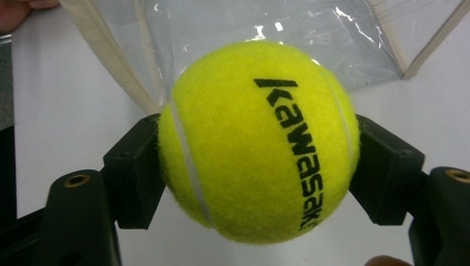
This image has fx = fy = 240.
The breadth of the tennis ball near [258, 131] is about 6.0 centimeters.
